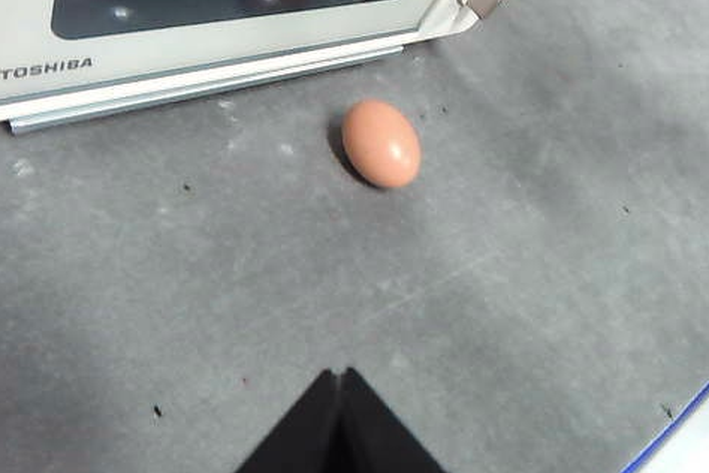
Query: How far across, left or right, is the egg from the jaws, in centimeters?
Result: 2.4 centimetres right
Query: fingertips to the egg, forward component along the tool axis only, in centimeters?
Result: 29.5 centimetres
